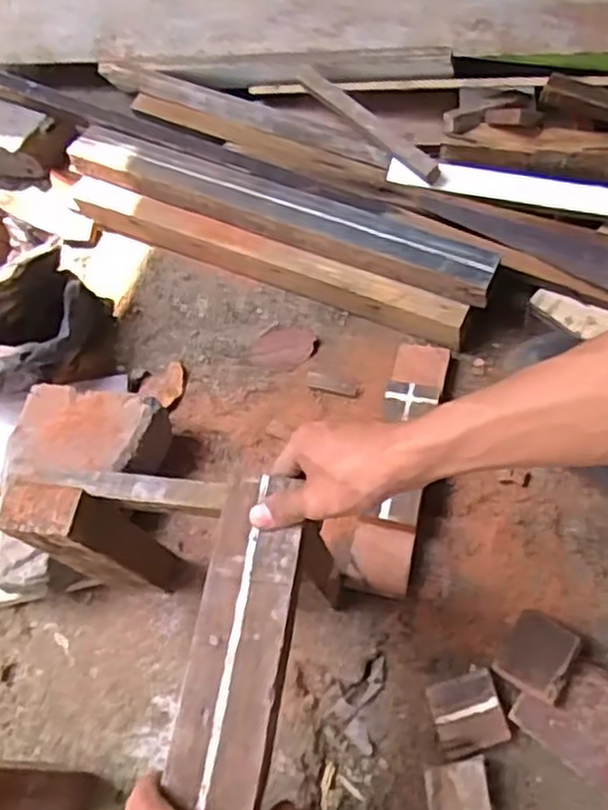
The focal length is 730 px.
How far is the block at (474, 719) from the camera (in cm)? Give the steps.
Opposite edges: (455, 677), (481, 753)
Physical size ≈ 7.3 cm
Size in the image = √((481 - 455)² + (753 - 677)²) = 80 px
Depth = focal length × physical size / size in the image = 730 × 7.3 / 80 = 66.6 cm
